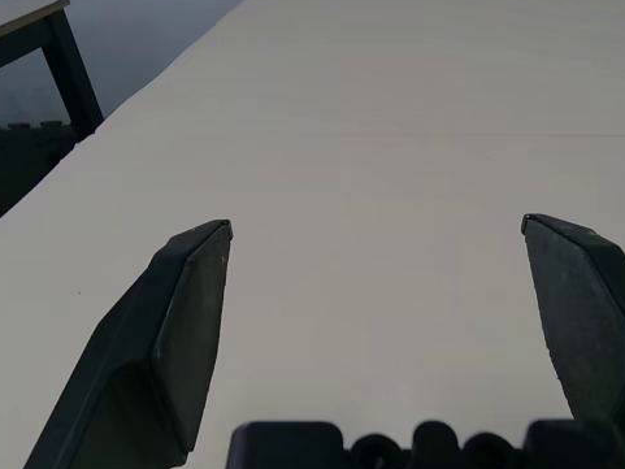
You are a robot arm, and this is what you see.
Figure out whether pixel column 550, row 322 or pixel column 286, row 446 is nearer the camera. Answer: pixel column 286, row 446
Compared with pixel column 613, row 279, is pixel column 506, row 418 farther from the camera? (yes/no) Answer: yes
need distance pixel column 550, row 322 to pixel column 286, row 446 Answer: roughly 7.2 centimeters
